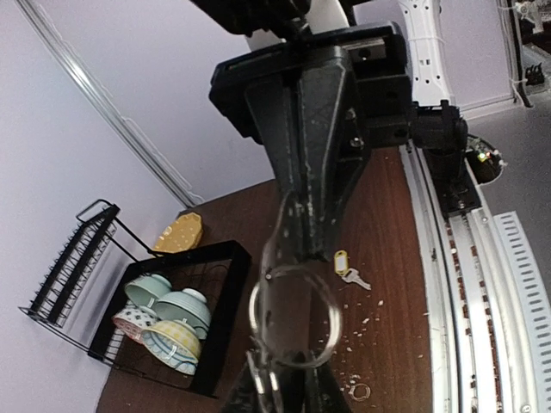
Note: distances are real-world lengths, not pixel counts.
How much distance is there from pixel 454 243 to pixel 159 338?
1.678 ft

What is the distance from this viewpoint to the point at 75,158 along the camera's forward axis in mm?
624

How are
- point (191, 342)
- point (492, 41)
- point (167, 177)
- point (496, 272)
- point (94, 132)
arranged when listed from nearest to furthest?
point (496, 272) < point (191, 342) < point (492, 41) < point (94, 132) < point (167, 177)

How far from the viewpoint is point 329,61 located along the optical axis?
0.349 feet

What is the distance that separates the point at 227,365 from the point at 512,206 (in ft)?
1.725

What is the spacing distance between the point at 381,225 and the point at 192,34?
577mm

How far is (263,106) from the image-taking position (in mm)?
116

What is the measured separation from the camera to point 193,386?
35.0 cm

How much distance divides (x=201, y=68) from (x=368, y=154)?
2.031 ft

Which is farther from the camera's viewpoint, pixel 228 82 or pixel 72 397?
pixel 72 397

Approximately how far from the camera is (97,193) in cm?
67.3

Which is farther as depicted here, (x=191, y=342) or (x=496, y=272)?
(x=191, y=342)

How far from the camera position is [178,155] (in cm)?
83.3

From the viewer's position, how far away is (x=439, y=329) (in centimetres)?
31.2

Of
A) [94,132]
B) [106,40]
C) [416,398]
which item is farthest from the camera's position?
[94,132]

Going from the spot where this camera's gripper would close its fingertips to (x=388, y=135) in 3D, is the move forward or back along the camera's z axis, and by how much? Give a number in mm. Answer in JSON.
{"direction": "forward", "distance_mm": 54}

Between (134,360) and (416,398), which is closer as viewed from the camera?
(416,398)

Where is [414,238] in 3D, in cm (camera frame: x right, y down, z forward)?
(20.6, 3.8, 42.6)

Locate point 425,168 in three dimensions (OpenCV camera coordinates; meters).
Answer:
(0.275, -0.090, 0.513)

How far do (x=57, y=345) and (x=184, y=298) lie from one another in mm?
386

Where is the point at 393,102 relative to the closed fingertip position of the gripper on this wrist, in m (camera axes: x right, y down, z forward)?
(0.054, -0.109, 0.038)

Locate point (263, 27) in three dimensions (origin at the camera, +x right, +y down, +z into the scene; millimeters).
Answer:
(-8, -71, 94)

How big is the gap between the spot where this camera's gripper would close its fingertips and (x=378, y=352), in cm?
29.9

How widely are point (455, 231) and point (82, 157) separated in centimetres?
86.9

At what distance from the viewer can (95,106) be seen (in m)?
0.698

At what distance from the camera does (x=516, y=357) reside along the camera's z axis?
23.1cm

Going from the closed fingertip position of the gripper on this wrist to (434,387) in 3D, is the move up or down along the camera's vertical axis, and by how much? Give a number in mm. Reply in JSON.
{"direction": "down", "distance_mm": 150}
